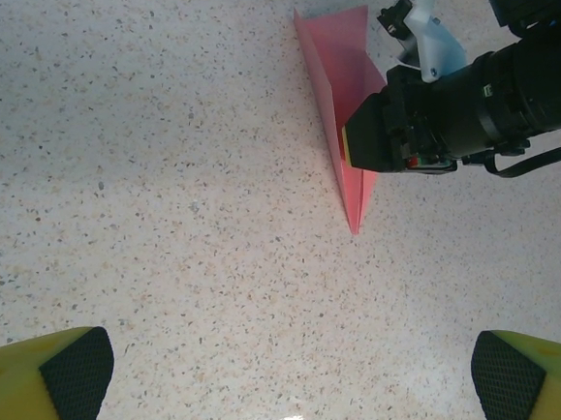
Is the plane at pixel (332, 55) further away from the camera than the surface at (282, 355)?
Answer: Yes
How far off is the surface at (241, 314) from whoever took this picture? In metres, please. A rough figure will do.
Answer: 0.28 m
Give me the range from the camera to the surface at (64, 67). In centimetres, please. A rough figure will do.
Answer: 25 cm
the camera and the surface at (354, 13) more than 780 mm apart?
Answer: No
